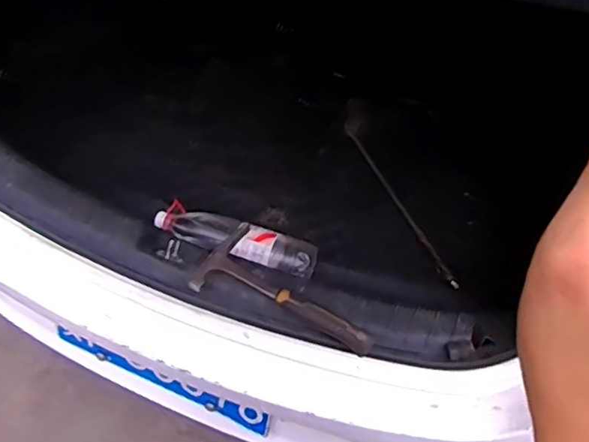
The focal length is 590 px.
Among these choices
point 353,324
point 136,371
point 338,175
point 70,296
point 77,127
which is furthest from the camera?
point 77,127

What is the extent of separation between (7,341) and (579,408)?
1.771 meters

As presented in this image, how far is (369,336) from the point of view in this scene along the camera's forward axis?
83.0 centimetres

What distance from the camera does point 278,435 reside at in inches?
41.25

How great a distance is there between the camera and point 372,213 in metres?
1.149

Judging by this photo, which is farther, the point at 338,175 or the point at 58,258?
the point at 338,175

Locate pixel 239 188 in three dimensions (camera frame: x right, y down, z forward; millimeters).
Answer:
(-118, -69, 1270)

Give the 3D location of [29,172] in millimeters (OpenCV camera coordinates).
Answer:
(-455, -84, 1024)

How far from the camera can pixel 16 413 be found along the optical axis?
152.2 cm

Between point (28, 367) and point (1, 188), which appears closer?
point (1, 188)

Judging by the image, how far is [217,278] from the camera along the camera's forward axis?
0.905 metres

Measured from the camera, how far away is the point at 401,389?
851 mm

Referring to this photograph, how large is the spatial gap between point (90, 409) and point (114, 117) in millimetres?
736

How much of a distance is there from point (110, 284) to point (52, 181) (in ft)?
0.726

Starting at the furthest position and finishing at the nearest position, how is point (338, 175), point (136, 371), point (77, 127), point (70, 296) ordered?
point (77, 127) > point (338, 175) > point (136, 371) > point (70, 296)

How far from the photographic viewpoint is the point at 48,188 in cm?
101.3

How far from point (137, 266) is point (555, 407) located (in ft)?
2.763

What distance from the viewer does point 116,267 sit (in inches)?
37.44

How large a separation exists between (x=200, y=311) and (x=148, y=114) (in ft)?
2.304

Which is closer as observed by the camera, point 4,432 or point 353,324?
point 353,324

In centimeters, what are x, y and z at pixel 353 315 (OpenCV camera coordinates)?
(8.7, 13.9, 86.1)

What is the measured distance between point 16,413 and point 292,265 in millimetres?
930

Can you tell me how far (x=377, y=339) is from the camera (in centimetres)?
82.6
